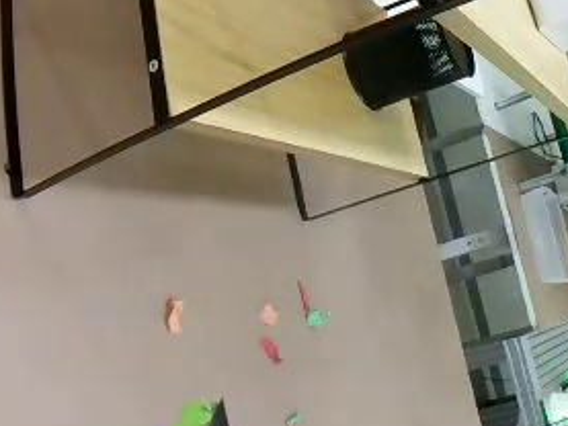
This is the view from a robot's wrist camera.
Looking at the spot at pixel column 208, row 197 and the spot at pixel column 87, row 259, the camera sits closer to the spot at pixel column 87, row 259.
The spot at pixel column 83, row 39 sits 63 cm from the camera.
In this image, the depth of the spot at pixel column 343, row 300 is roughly 88 cm.
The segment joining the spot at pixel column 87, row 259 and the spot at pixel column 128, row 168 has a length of 10 cm.
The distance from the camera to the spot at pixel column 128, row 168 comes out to 64 cm.
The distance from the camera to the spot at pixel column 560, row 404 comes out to 199 cm.
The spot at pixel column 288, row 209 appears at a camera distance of 83 cm.
